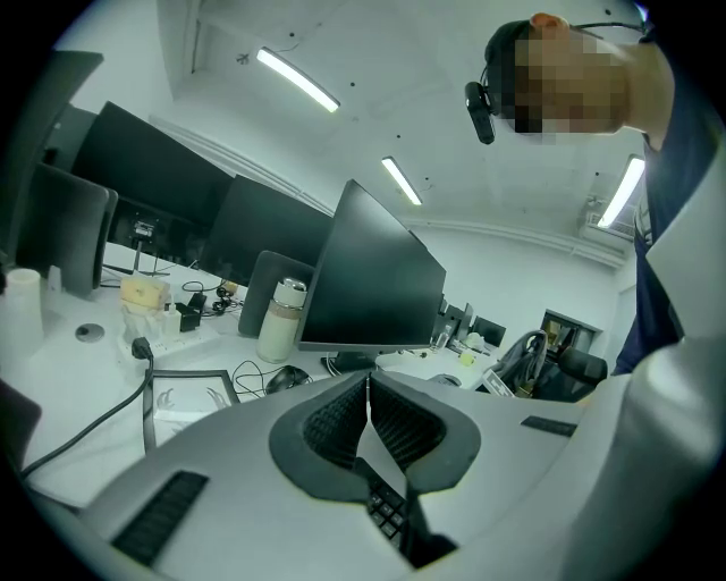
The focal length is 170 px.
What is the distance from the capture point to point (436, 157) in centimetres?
234.8

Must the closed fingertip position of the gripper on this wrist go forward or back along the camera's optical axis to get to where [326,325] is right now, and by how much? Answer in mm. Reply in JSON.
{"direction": "forward", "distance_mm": 184}

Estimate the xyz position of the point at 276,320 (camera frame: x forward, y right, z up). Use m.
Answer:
(0.360, -0.198, -0.070)

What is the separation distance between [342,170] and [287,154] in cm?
119.9

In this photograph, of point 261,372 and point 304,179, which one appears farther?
point 304,179

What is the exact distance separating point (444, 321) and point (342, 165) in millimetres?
3581

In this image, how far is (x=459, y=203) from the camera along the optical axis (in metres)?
3.221

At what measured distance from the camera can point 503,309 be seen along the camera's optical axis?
2588 millimetres

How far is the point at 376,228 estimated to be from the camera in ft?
1.142

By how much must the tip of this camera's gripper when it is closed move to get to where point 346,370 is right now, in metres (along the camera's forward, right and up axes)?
(0.364, -0.059, -0.183)

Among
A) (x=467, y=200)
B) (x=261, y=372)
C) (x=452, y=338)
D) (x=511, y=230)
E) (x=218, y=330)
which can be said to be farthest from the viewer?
(x=467, y=200)

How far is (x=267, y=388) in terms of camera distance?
0.903ft

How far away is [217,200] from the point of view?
1.532 ft

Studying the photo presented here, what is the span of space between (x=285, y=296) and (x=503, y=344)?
347.3 centimetres

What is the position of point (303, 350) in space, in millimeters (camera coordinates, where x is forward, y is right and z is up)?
(268, -101, -100)

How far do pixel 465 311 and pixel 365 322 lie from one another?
1263mm

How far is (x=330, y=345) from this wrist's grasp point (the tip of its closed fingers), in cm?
21.4

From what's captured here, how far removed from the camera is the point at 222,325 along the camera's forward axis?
0.413m

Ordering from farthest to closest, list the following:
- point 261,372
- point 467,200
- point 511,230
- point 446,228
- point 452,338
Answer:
point 446,228
point 467,200
point 511,230
point 452,338
point 261,372

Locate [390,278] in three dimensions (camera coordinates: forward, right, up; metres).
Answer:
(0.403, 0.064, 0.027)

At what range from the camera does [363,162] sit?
9.948ft

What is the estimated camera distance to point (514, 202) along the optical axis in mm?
2351

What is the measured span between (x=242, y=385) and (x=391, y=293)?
1.238 ft

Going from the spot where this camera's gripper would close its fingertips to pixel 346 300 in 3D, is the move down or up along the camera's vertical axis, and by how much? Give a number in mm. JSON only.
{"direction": "up", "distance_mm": 34}

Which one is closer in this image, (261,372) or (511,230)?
(261,372)

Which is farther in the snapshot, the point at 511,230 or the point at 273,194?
the point at 511,230

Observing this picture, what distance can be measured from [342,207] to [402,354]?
757mm
